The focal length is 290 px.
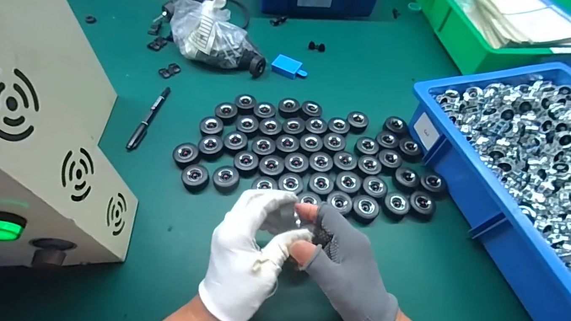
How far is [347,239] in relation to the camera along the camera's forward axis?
30.3cm

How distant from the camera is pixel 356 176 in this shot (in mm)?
438

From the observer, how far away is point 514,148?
1.436 feet

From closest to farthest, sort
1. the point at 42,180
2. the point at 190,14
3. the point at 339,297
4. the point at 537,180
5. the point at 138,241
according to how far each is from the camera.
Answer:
the point at 42,180
the point at 339,297
the point at 138,241
the point at 537,180
the point at 190,14

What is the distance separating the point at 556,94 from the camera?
46.7 centimetres

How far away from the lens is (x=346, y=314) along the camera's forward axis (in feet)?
0.917

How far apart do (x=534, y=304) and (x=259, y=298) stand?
0.326m

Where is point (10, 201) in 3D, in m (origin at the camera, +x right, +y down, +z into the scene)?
(-0.223, 0.033, 0.237)

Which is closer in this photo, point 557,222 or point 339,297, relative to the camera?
point 339,297

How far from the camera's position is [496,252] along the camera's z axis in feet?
1.247

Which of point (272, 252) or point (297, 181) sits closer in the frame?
point (272, 252)

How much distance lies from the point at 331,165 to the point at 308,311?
0.204 m

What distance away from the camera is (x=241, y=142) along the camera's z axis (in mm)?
461

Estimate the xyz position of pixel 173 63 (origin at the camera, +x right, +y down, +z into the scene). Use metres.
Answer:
(-0.212, -0.185, 0.555)

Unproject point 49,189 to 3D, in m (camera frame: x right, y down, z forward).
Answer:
(-0.185, 0.023, 0.229)

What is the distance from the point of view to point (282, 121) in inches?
19.36

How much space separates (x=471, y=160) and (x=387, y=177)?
0.402 feet

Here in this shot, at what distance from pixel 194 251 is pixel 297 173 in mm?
178

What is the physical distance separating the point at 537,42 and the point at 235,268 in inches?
26.48

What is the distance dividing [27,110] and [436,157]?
1.593 ft

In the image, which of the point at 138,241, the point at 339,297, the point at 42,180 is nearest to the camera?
the point at 42,180

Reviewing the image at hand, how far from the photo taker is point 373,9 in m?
0.714

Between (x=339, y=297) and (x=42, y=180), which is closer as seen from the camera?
(x=42, y=180)
